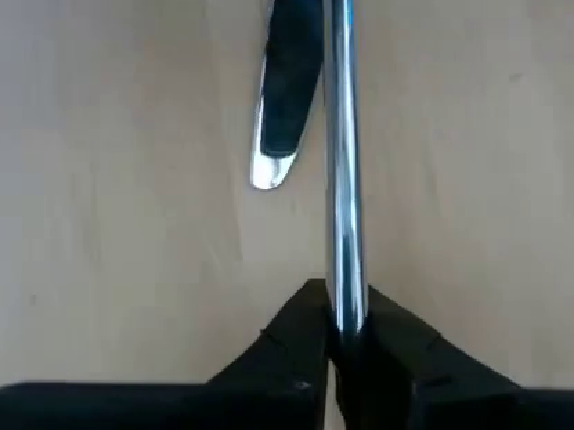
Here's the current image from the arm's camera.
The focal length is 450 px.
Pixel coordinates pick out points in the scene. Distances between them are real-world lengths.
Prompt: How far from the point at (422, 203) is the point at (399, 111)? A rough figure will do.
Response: 1 inch

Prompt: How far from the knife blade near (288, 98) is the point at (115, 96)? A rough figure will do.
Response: 2 inches

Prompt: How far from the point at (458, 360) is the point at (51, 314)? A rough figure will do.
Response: 5 inches

